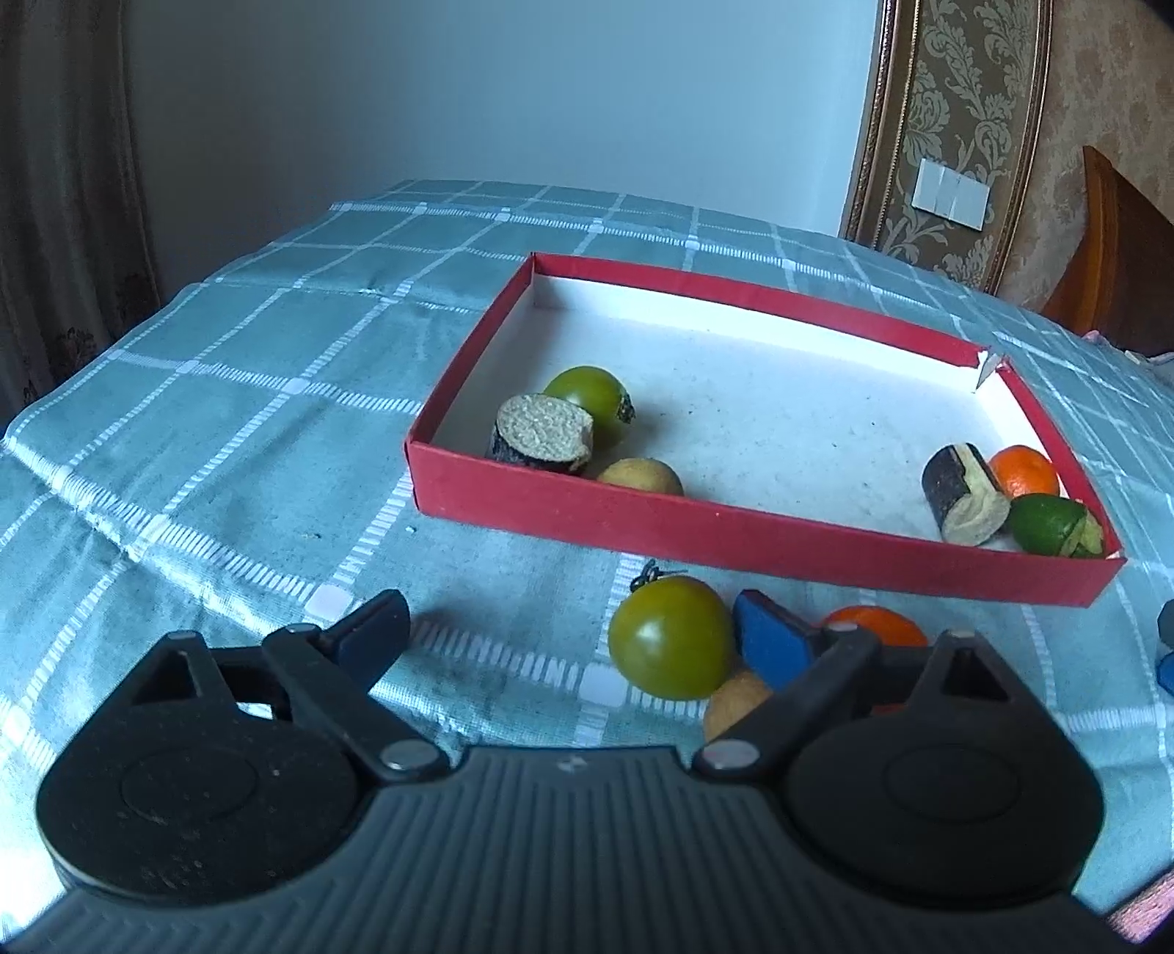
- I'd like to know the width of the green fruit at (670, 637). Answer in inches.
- 1.3in
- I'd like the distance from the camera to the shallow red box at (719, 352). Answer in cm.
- 29.2cm
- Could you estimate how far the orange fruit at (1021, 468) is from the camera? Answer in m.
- 0.188m
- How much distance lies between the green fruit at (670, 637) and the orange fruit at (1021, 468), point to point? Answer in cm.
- 19.5cm
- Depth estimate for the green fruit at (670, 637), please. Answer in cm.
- 13.1cm
